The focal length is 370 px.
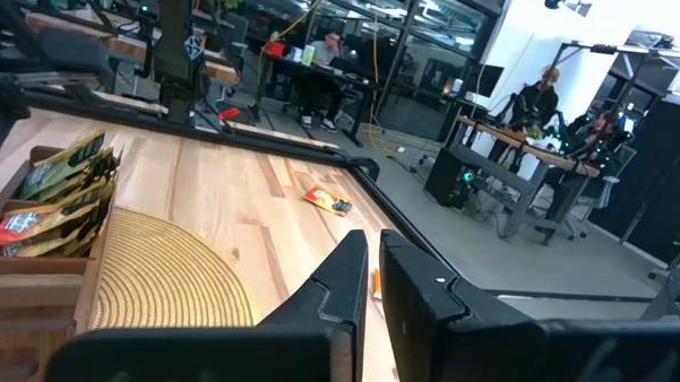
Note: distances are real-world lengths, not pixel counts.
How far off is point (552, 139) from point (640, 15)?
2.130 m

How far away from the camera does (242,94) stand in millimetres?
4281

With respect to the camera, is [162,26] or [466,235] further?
[466,235]

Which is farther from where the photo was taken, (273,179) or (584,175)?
(584,175)

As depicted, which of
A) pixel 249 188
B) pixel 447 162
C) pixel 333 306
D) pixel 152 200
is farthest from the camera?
pixel 447 162

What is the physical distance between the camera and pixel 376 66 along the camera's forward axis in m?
4.461

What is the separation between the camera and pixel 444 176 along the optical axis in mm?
3588

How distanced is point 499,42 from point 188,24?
4.833 meters

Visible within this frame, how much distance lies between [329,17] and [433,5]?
1.346 metres

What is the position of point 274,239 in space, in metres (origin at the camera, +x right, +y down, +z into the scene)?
(-0.083, 0.061, 0.467)

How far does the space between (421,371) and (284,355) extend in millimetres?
48

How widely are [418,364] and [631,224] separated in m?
5.485

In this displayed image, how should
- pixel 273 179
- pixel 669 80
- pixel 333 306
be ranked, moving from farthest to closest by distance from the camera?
pixel 669 80
pixel 273 179
pixel 333 306

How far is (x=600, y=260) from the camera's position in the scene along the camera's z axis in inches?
144.64

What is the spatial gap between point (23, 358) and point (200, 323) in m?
0.121

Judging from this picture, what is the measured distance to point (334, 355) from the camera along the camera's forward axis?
0.110 ft

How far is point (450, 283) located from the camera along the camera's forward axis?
7.2 cm

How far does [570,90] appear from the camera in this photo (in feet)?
11.901

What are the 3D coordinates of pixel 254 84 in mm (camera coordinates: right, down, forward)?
(-1007, -1253, 4315)

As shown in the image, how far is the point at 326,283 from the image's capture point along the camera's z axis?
72 mm

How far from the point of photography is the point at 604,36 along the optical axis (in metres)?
4.088

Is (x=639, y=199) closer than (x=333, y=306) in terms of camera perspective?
No

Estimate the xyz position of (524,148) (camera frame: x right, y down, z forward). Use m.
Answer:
(1.462, -0.336, 2.889)
